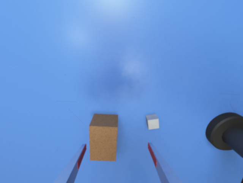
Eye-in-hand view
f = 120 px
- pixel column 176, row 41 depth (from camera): 225 millimeters.
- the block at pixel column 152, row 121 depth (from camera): 250 millimeters.
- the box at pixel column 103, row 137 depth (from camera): 230 millimeters.
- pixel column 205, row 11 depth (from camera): 211 millimeters.
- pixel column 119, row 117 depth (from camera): 272 millimeters.
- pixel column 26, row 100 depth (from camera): 256 millimeters.
